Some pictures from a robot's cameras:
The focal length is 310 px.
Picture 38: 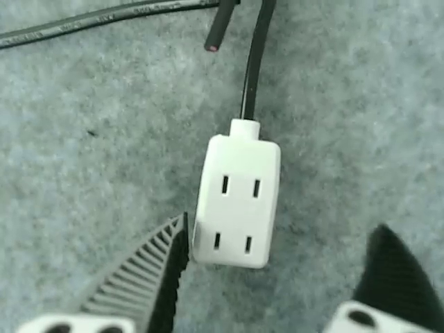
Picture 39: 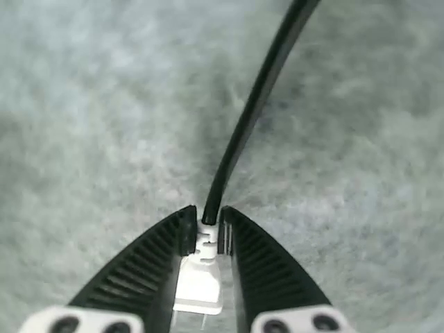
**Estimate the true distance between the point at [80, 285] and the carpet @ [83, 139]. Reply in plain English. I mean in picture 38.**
The real-world distance between the point at [80, 285] and the carpet @ [83, 139] is approximately 62 mm.

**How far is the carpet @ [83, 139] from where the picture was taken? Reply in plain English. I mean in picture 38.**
The depth of the carpet @ [83, 139] is 131 mm.

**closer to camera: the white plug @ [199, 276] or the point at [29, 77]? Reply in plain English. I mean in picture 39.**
The white plug @ [199, 276] and the point at [29, 77] differ in depth, and the closer of them is the point at [29, 77].

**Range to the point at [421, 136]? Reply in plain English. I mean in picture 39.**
Measured from the camera, the point at [421, 136] is 110 mm away.

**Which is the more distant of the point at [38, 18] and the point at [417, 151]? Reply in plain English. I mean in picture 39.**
Of the point at [38, 18] and the point at [417, 151], the one farther from the camera is the point at [417, 151].

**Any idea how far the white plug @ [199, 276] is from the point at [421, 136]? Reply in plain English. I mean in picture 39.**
A straight line from the white plug @ [199, 276] to the point at [421, 136] would be 100 mm long.

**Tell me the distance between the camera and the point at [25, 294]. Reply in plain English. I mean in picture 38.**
The camera sees the point at [25, 294] at a depth of 130 mm.

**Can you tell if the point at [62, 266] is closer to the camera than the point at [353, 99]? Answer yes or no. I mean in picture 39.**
no

